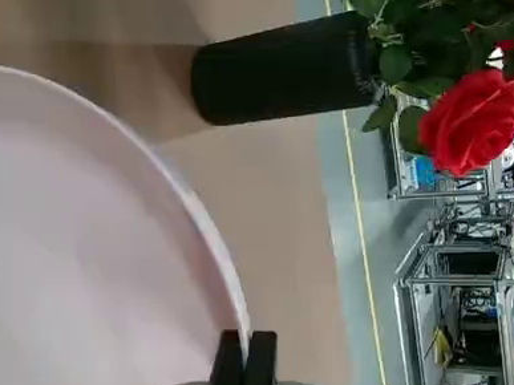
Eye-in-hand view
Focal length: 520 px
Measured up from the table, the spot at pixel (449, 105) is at 272 mm.
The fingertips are 256 mm off the table.
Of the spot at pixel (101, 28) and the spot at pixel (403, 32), the spot at pixel (101, 28) is lower.
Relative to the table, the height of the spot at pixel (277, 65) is 107 mm.
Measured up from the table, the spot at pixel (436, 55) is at 253 mm.
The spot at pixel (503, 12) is 315 mm above the table.
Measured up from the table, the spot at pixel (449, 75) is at 264 mm.
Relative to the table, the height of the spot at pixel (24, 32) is 0 mm.
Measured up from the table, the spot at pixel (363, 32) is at 194 mm.
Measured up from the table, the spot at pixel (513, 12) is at 323 mm.
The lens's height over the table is 339 mm.
